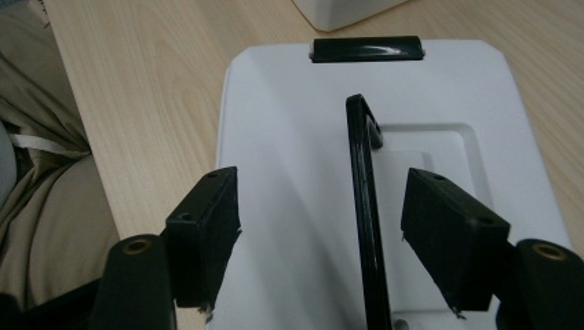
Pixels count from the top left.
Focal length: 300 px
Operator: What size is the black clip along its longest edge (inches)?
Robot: I make the black clip about 2.7 inches.
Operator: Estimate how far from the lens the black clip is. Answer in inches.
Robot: The black clip sits about 7.4 inches away.
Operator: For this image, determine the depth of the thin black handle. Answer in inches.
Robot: It's roughly 4.7 inches from the lens.
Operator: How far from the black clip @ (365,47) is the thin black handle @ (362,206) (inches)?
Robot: Just about 4.5 inches.
